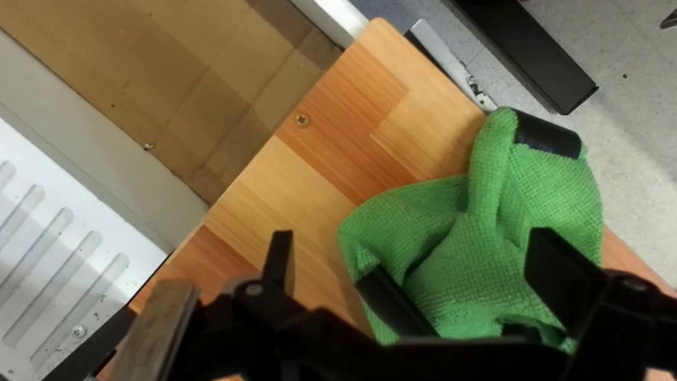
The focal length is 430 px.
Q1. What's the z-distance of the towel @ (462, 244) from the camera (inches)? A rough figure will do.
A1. Close to 8 in.

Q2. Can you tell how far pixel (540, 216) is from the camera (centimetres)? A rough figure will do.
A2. Maybe 22 cm.

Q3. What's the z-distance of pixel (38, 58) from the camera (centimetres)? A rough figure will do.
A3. About 32 cm from the camera.

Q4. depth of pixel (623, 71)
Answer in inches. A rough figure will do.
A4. 30 in from the camera.

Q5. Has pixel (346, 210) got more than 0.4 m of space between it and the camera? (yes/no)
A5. no

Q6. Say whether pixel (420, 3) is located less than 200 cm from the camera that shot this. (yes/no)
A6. yes

